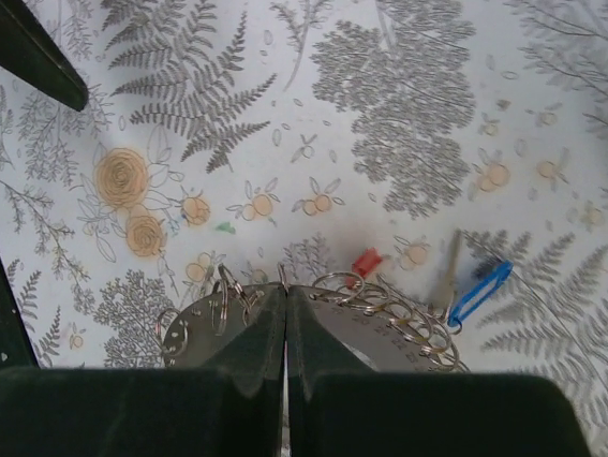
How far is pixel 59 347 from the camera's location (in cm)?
28.5

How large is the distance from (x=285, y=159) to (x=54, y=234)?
0.17m

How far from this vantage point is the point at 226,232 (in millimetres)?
260

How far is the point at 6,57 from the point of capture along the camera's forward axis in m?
0.15

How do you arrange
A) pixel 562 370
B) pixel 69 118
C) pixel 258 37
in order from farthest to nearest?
pixel 69 118 > pixel 258 37 > pixel 562 370

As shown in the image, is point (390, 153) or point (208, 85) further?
point (208, 85)

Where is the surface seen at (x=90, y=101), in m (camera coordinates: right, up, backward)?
(-0.143, 0.085, -0.278)

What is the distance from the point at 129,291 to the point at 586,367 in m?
0.27

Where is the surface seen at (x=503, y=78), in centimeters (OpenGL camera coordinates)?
(10.6, 8.0, -22.9)

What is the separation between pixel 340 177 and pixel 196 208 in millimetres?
92

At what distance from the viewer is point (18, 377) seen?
1.29 inches

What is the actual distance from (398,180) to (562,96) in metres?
0.09

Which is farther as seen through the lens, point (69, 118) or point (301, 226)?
point (69, 118)

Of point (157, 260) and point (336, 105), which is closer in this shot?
point (336, 105)

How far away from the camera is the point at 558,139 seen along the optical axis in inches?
8.81

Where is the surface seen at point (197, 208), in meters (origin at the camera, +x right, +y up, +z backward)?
(-0.067, 0.012, -0.264)

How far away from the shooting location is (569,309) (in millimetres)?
223

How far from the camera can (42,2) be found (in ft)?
0.93

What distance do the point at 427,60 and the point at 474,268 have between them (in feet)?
0.39

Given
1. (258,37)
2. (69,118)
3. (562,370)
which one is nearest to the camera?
(562,370)

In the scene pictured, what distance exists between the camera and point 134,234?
27.3cm

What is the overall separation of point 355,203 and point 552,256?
0.354ft

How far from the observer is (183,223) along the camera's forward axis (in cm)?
26.5
